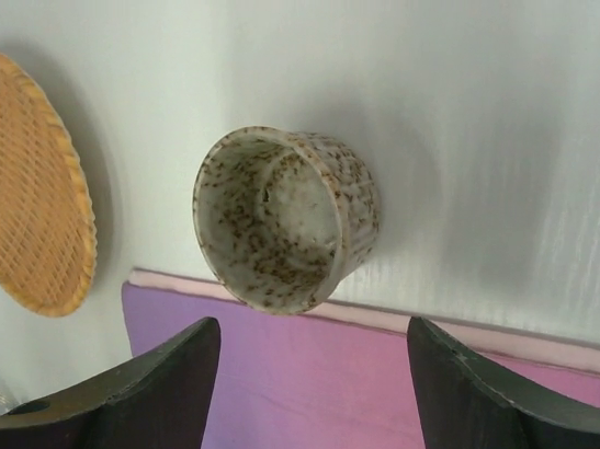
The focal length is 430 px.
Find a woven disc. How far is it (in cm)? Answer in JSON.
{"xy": [34, 240], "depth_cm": 30.4}
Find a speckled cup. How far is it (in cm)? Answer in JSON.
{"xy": [285, 203], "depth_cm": 19.1}
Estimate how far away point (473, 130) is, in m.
0.146
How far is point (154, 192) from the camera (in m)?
0.238
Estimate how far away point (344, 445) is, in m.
0.216
